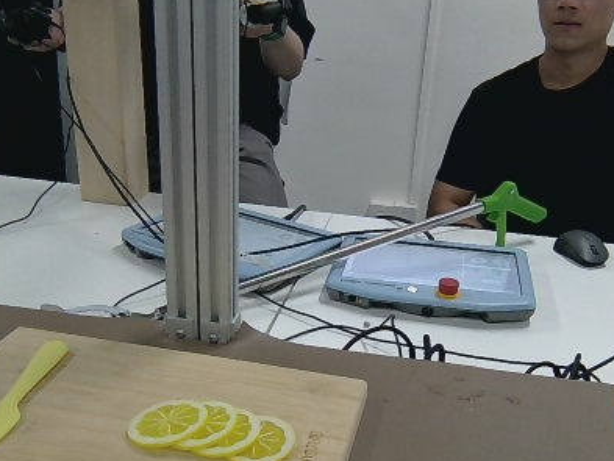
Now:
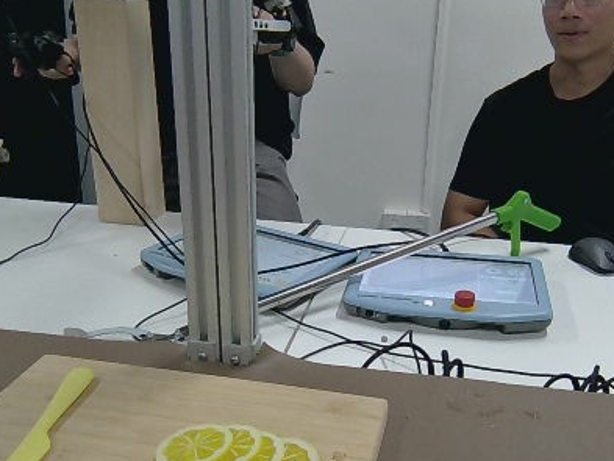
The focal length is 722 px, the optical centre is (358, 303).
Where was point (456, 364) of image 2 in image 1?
[438, 350]
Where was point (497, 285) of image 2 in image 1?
[481, 274]
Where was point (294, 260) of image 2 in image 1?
[277, 243]
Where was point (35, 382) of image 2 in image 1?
[7, 354]
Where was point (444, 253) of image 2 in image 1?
[429, 242]
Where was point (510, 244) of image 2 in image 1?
[495, 235]
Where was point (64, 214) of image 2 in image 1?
[45, 192]
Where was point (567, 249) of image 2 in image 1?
[553, 241]
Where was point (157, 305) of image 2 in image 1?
[136, 284]
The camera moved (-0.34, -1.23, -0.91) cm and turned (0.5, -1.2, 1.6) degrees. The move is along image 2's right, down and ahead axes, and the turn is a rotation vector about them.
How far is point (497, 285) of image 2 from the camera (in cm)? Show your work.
In image 1: (481, 274)
Lens distortion: small
Without the rotation = (481, 274) rotated by (-0.5, 1.2, -1.6) degrees = (496, 277)
Disparity in y = 277 - 285 = -8 px, too small to triangulate
Depth: about 109.0 cm
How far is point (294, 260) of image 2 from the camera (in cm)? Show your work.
In image 1: (277, 243)
Lens distortion: small
Without the rotation = (277, 243) rotated by (-0.5, 1.2, -1.6) degrees = (291, 252)
Disparity in y = 252 - 260 = -8 px, too small to triangulate
Depth: about 114.8 cm
